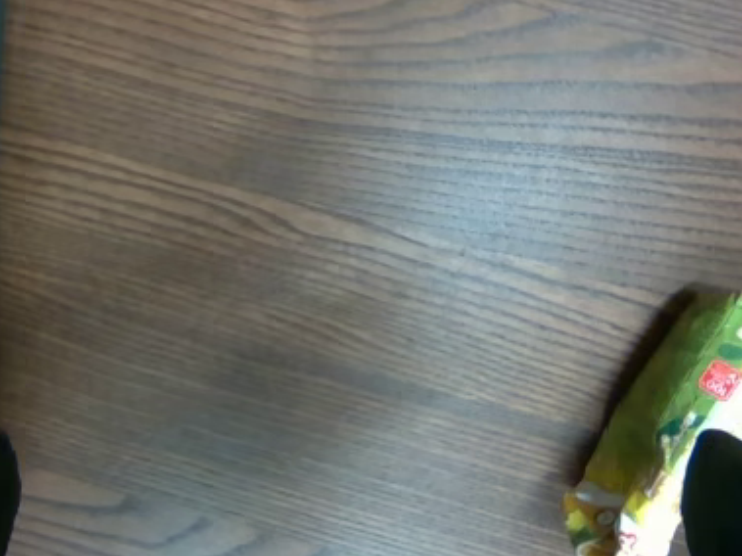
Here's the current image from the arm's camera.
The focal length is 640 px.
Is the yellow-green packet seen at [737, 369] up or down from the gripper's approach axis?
down
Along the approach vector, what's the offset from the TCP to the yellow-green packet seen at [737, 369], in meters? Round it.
0.14
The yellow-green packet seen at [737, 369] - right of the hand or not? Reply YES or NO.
YES.
